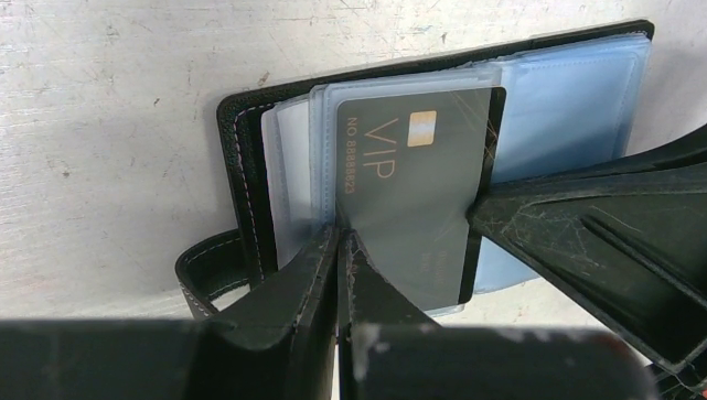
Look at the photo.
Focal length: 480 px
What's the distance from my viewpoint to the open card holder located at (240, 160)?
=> Approximately 12.5 centimeters
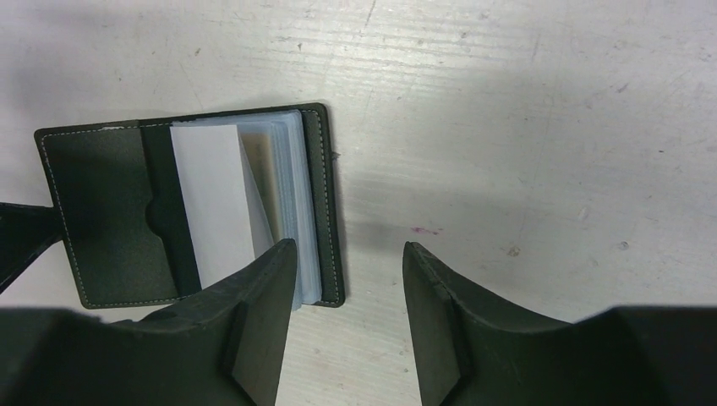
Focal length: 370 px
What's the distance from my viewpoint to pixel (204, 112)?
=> Approximately 18.9 centimeters
